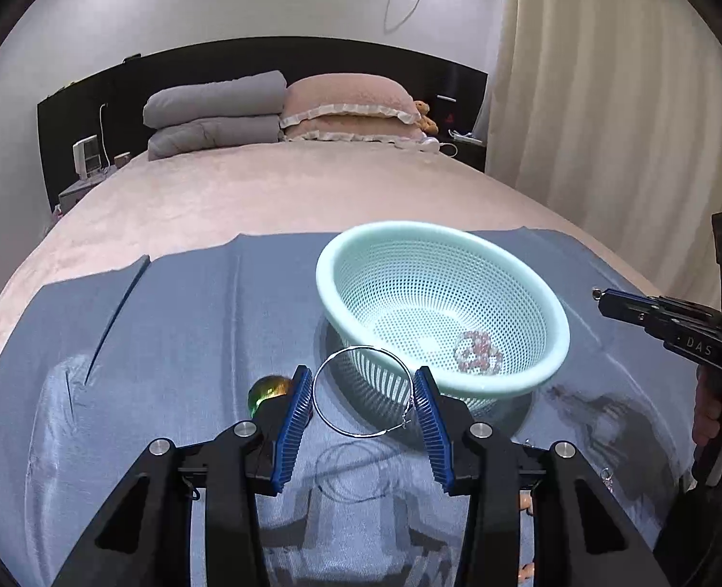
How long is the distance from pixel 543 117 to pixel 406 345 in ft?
4.914

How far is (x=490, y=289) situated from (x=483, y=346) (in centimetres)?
6.4

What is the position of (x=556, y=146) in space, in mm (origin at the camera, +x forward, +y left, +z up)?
(1058, -933, 711)

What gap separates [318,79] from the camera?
1.129 metres

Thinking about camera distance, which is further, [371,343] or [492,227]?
[492,227]

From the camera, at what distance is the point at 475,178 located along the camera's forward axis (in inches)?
34.46

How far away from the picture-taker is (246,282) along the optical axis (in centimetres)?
30.3

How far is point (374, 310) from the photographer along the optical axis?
286mm

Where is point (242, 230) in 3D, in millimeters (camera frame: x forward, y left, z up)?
(409, 175, 94)

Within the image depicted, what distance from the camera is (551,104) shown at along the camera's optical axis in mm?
998

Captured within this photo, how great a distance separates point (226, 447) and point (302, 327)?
7.94 inches

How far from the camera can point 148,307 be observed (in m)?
0.261

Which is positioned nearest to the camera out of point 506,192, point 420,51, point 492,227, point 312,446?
point 312,446

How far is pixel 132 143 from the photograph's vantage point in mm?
1068

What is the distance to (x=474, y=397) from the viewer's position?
14.4cm

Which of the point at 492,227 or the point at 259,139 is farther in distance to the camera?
the point at 259,139

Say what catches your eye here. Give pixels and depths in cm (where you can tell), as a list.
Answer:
- mint basket (561,334): 18.3 cm
- iridescent ball (266,391)
- silver hoop earring (362,393)

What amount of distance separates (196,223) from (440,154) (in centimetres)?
107.2
